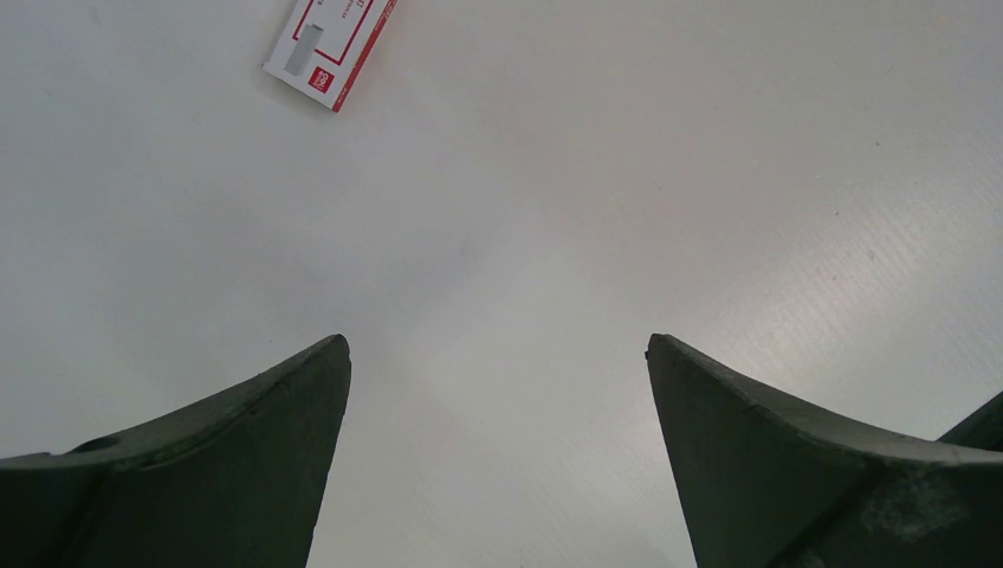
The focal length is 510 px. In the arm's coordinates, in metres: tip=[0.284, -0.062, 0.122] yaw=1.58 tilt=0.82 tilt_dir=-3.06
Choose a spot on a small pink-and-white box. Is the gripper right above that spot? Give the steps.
Small pink-and-white box: at (331, 47)
Where the gripper would land: (518, 307)
Offset right in the picture ~ -0.089 m
Offset up in the picture ~ 0.127 m
Picture right, in the arm's axes = (cos(yaw), sin(yaw)) = (cos(1.58), sin(1.58)) = (-0.009, 1.000)
Picture up, in the arm's axes = (-sin(yaw), cos(yaw)) = (-1.000, -0.009)
Move = offset right * picture right + offset up * picture up = -0.089 * (-0.009, 1.000) + 0.127 * (-1.000, -0.009) = (-0.126, -0.090) m
New position = tip + move = (0.284, -0.062) + (-0.126, -0.090) = (0.158, -0.152) m
Distance to move = sqrt((-0.126)**2 + (-0.090)**2) = 0.155 m
Lined up (within 0.02 m)? 0.155 >= 0.02, so no
